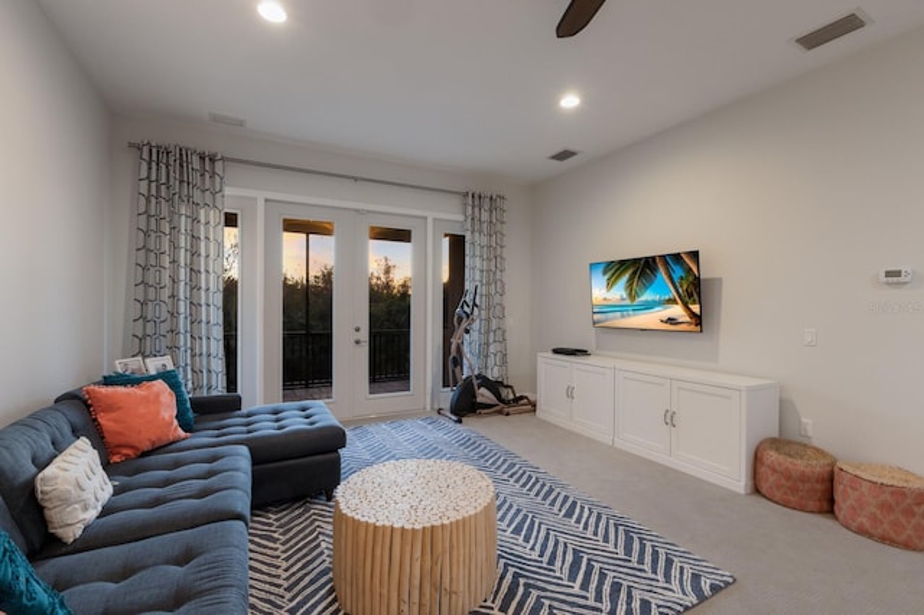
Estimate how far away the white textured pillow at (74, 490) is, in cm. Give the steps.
Edges: (45, 521), (103, 466)
Real size: about 29.0 cm
Size in pixels = sqrt((103 - 45)^2 + (521 - 466)^2) = 80 px
Focal length: about 430 px
Distance = focal length * real size / size in pixels = 430 * 29.0 / 80 = 155.9 cm
